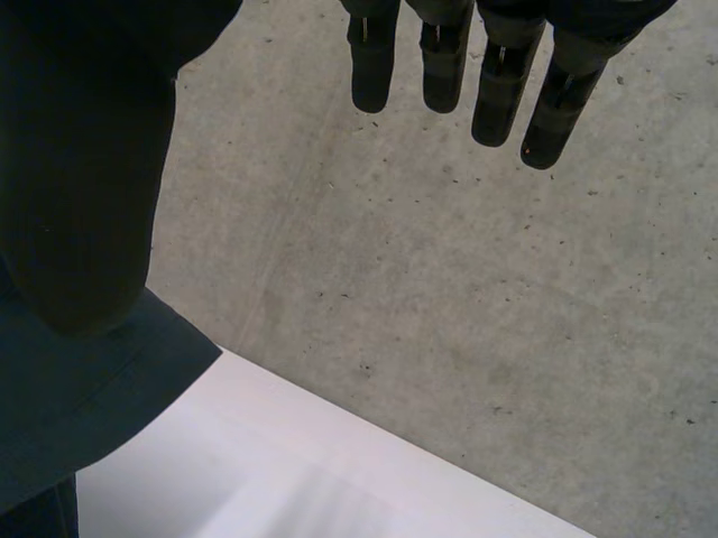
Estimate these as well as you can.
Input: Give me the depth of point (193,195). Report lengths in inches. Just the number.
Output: 28.9
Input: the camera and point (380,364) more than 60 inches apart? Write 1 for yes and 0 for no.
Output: 0
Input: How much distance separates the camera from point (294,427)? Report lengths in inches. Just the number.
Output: 23.6
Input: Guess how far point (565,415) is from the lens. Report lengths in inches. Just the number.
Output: 24.9
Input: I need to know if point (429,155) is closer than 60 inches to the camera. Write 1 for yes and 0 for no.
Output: 1
